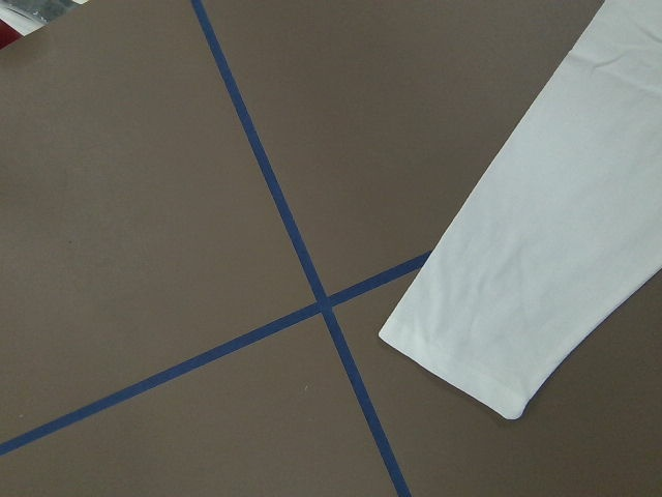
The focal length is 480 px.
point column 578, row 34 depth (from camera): 0.42 meters
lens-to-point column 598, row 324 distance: 0.39 meters
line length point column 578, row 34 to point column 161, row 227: 0.42 meters
